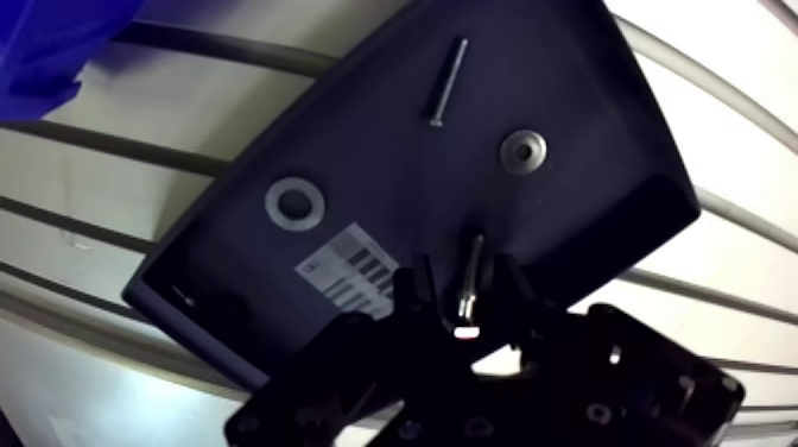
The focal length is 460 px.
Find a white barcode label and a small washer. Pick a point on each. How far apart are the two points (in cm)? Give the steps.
White barcode label: pixel (350, 268), depth ≈ 19.1 cm
Small washer: pixel (301, 219), depth ≈ 17.6 cm
Gap across the image ≈ 2.7 cm
Depth gap = 19.1 - 17.6 = 1.5 cm
Total distance = √(gap across the image² + depth gap²) = √(2.7² + 1.5²) = 3.1 cm
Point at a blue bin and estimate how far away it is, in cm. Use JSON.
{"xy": [56, 31], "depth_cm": 9.1}
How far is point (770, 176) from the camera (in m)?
0.169
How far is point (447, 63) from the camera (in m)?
0.145
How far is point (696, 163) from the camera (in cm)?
16.8
